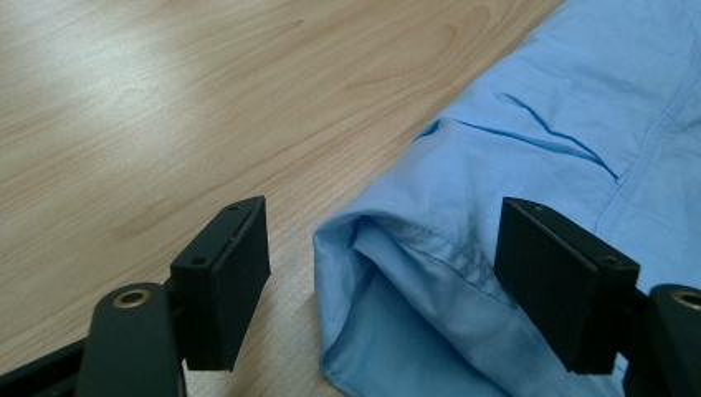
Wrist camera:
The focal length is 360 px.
The z-distance from the camera to the spot at column 12, row 257 is 4 inches.
Seen from the camera, the spot at column 301, row 156 lies further off than the spot at column 93, row 351 by about 4 inches.
Measured from the camera, the spot at column 10, row 283 is 4 inches away.
